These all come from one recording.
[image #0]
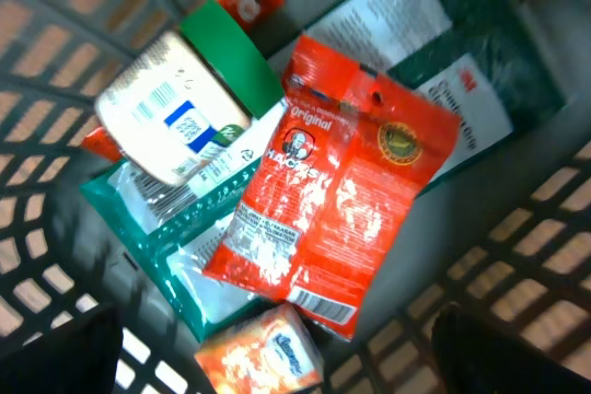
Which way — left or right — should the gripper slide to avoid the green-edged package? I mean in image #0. right
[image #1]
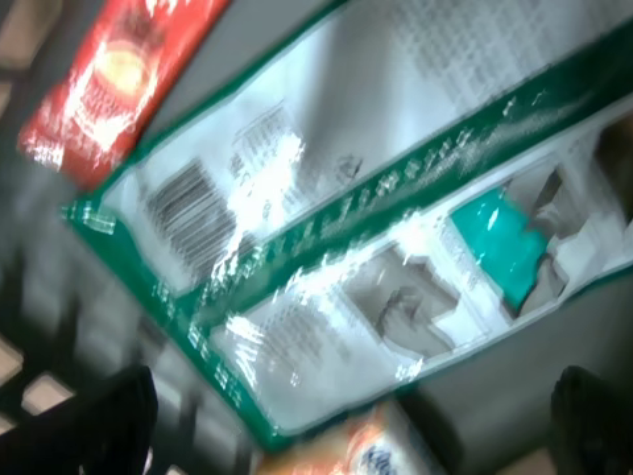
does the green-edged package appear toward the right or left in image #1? right
